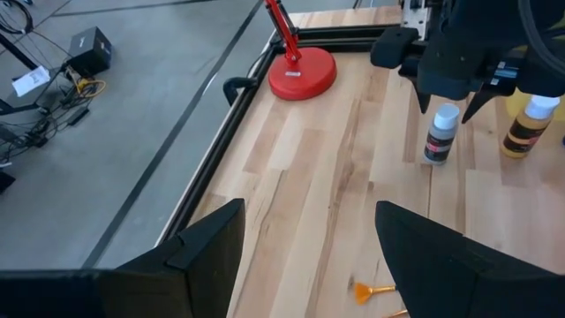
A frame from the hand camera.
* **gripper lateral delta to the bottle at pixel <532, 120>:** 29.6 cm right
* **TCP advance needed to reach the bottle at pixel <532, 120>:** 25.1 cm
